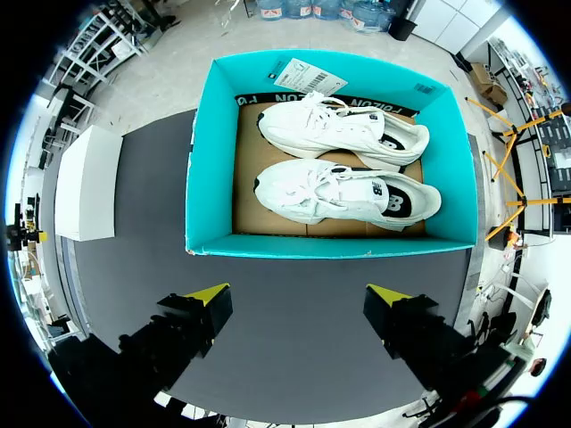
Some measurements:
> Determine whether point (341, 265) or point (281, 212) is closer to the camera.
point (281, 212)
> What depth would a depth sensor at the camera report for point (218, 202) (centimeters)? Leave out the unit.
26.8
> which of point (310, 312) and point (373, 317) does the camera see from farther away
point (310, 312)
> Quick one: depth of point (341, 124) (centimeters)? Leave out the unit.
24.0
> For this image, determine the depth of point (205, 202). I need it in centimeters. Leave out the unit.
22.7
